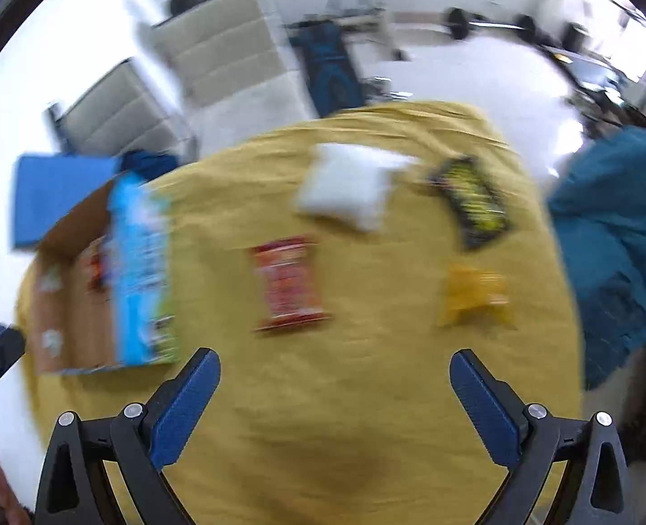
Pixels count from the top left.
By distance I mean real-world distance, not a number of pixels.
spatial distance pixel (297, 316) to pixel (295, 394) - 9 cm
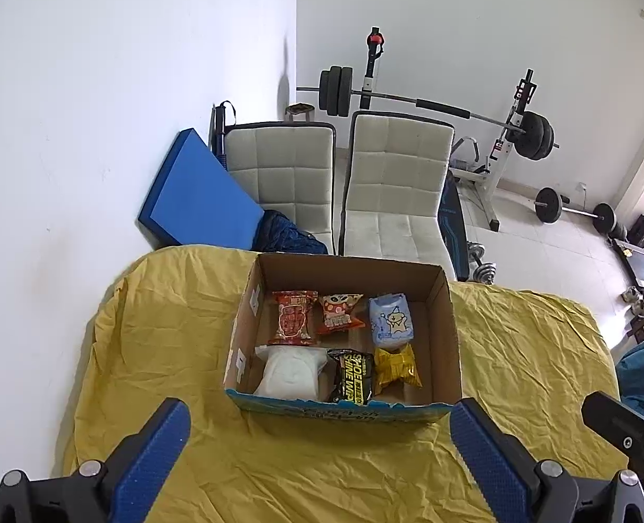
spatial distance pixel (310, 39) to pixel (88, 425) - 217 cm
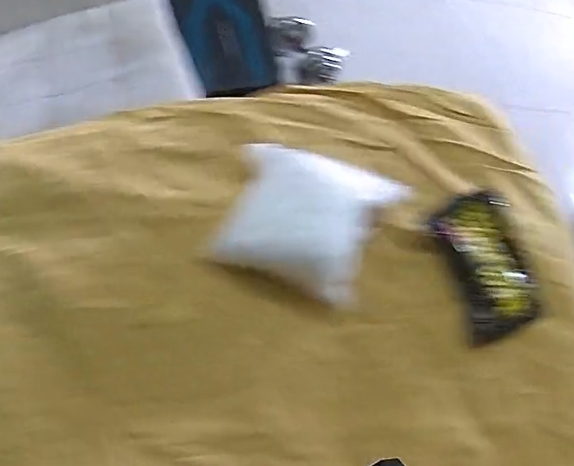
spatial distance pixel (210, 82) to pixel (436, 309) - 104 cm
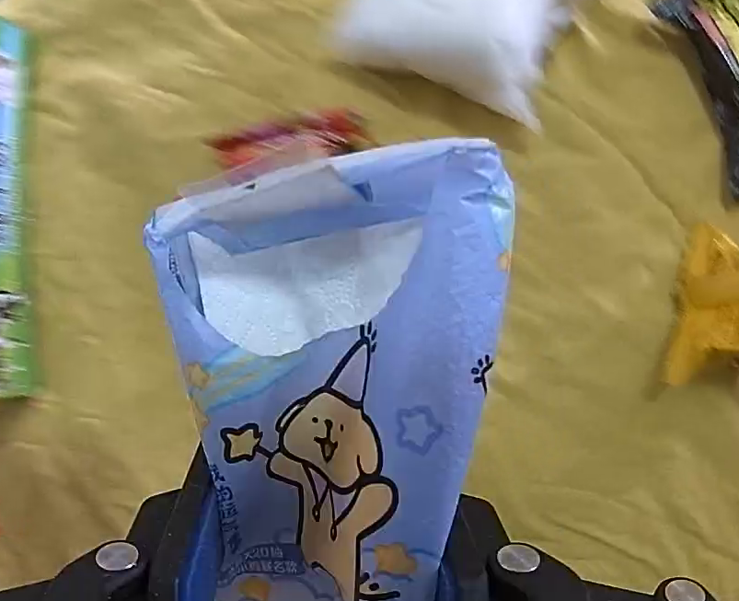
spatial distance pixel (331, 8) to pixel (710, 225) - 22 cm
